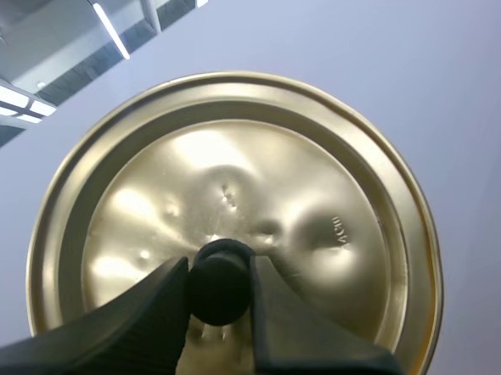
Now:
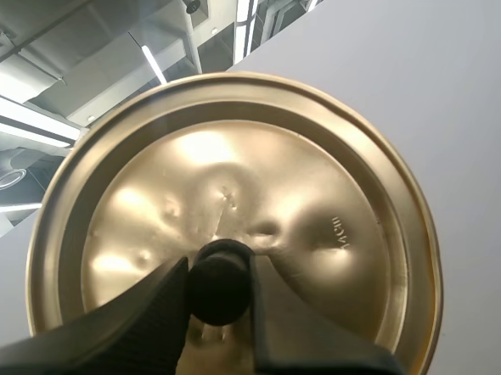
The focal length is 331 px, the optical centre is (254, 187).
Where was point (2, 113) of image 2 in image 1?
out of view
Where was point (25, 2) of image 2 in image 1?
out of view
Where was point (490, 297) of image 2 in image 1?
hidden
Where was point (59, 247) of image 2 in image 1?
moved
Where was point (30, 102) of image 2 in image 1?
out of view
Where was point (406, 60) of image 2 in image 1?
[366, 17]
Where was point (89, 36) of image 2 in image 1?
out of view
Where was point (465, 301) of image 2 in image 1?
hidden
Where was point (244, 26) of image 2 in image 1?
out of view
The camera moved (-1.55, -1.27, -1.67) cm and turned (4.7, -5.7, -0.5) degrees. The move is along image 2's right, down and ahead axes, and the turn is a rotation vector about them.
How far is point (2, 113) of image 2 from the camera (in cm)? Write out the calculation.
In image 1: out of view, so can't triangulate
Depth by eye ≈ 154.1 cm
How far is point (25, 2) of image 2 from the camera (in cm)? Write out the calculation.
In image 1: out of view, so can't triangulate
Depth by eye ≈ 156.0 cm
